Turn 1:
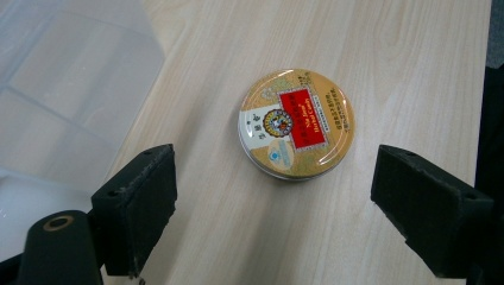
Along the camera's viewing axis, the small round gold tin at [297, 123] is 0.154 meters out.
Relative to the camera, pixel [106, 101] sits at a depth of 0.148 meters.
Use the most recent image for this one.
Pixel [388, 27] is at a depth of 0.203 meters.
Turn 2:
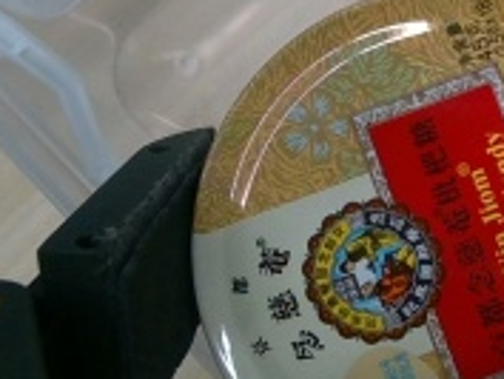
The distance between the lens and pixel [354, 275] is 0.078 meters.
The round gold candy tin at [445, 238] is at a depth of 0.075 meters.
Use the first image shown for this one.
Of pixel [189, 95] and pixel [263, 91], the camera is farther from pixel [189, 95].
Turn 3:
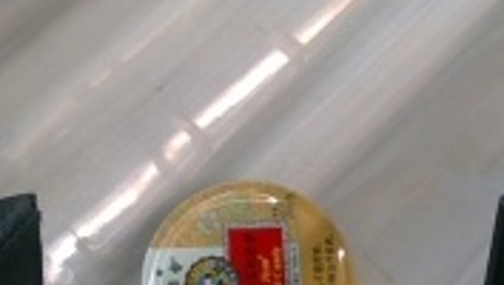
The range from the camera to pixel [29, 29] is 0.259 meters.
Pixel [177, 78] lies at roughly 0.253 meters from the camera.
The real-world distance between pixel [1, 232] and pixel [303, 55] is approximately 0.191 meters.
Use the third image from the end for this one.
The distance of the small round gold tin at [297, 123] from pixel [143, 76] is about 0.110 meters.
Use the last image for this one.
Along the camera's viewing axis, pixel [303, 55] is 0.258 meters out.
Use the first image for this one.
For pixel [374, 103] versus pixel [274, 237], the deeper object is pixel [374, 103].
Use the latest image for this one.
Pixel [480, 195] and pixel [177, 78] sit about 0.126 meters from each other.
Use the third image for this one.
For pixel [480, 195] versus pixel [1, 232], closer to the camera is pixel [1, 232].
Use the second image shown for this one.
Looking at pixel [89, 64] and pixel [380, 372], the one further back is pixel [89, 64].
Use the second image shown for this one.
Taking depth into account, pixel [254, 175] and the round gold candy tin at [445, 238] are 0.025 meters apart.
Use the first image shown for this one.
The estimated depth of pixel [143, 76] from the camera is 0.177 meters.
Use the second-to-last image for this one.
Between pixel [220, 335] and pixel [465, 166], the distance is 0.038 meters.
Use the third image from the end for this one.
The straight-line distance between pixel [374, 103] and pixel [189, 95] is 0.133 meters.
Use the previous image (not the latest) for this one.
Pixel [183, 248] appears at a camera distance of 0.087 meters.
